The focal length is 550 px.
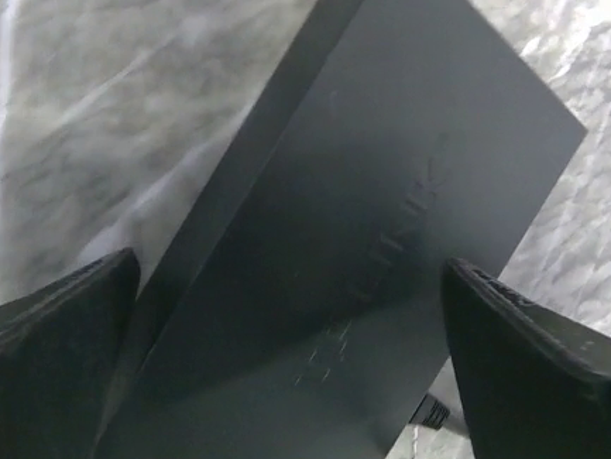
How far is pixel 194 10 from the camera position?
5.51 inches

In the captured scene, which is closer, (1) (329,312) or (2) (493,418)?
(2) (493,418)

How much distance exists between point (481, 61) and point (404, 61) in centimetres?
2.7

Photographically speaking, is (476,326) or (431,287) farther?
(431,287)

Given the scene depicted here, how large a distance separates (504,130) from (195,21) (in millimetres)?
97

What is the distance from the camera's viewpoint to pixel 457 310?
13.3cm

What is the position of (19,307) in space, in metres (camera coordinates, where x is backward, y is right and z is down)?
(-0.103, -0.053, 0.014)

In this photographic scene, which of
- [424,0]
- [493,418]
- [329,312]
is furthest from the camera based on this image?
[329,312]

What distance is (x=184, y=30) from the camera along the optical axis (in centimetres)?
14.1

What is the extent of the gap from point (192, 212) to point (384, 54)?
0.223 ft

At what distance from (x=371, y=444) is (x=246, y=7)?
144mm

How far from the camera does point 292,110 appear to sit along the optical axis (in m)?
0.136

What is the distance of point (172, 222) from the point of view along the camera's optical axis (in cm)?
15.7

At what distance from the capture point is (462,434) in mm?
249

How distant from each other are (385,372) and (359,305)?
0.098ft

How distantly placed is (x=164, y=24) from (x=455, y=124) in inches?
3.34

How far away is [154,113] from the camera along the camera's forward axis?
0.145 m

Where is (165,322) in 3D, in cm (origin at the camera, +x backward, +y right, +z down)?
(-13.9, -3.5, 2.3)

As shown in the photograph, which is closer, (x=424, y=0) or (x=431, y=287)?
(x=424, y=0)

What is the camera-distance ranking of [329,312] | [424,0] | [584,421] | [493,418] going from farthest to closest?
[329,312]
[424,0]
[493,418]
[584,421]

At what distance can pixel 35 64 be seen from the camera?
5.06 inches

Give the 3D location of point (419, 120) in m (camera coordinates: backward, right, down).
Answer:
(-0.153, 0.032, -0.030)

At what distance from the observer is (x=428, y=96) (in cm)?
15.2
